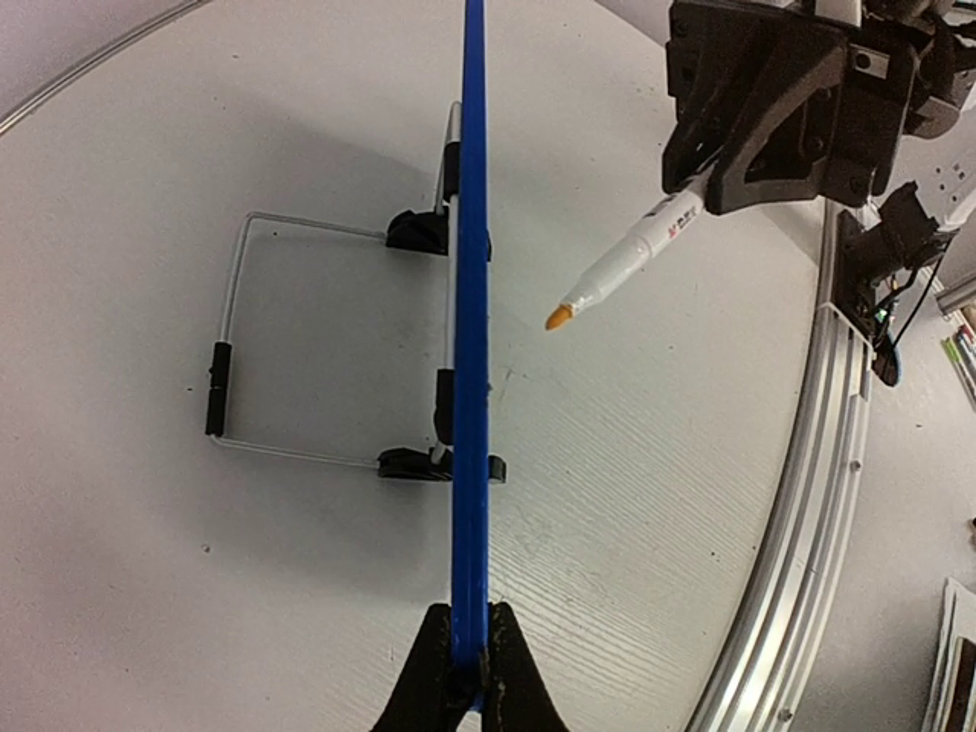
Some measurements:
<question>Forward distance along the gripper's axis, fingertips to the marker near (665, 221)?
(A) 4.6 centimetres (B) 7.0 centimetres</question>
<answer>B</answer>
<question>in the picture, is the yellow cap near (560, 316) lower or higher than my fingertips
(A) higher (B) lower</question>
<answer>A</answer>
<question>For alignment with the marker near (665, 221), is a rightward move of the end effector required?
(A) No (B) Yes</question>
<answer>B</answer>
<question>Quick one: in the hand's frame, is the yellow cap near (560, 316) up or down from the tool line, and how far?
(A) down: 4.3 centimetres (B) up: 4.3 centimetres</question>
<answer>B</answer>
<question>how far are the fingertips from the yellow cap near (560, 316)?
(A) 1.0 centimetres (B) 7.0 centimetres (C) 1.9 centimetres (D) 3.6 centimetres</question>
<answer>B</answer>
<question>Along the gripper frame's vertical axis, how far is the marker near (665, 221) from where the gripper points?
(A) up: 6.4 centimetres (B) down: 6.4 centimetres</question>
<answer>A</answer>
